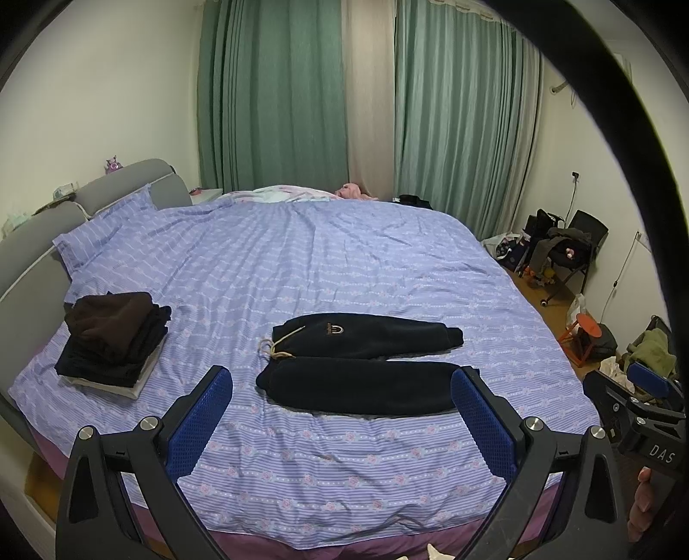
Check whether the distance from the camera to the purple striped bed near column 345, row 267 is below 40 cm. No
Taking depth into account, what's the distance between the spot at pixel column 436, row 204 and the spot at pixel column 230, row 188? I need it in cm. 197.2 cm
From the camera, how far is the spot at pixel column 359, row 371? I need it in cm. 53.0 cm
